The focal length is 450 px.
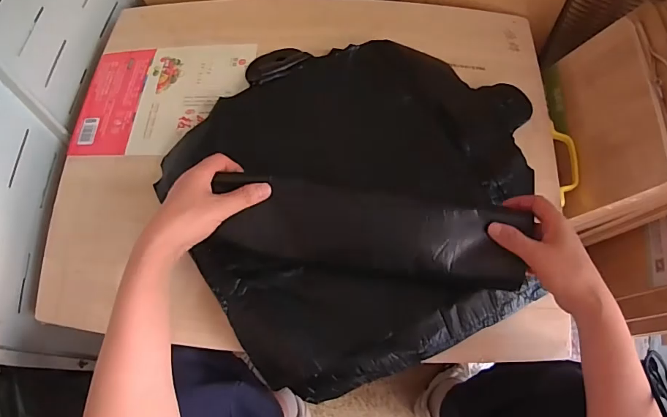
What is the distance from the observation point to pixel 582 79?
0.558 metres

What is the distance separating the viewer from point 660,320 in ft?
1.745

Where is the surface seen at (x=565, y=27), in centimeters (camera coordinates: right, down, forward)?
(40.6, -32.9, 67.8)

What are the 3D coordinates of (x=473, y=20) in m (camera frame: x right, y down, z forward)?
(0.204, -0.284, 0.609)

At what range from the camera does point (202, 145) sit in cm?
53.6

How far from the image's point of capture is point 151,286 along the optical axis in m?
0.358

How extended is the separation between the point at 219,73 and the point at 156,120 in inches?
4.22

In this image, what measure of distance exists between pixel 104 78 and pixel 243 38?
222 mm

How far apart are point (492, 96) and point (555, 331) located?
0.300 m

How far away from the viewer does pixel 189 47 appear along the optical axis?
61.7 cm

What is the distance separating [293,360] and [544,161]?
0.386m

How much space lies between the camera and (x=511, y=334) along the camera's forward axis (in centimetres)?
47.9

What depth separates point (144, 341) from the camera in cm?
33.7

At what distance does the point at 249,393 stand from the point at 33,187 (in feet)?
1.379

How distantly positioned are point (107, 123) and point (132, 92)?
58 millimetres

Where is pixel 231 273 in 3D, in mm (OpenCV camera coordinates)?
(-110, 69, 469)

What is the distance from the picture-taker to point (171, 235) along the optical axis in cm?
38.1

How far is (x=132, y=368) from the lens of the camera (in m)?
0.321
